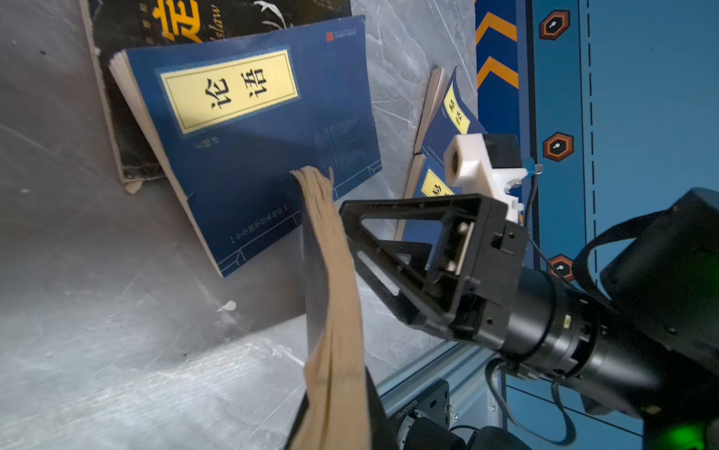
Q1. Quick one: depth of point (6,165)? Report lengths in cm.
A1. Point (6,165) sits about 12.9 centimeters away.

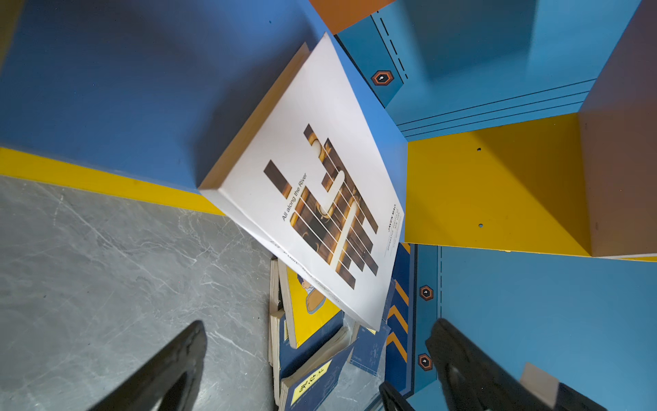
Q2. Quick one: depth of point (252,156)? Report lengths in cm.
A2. Point (252,156) sits about 14.4 centimeters away.

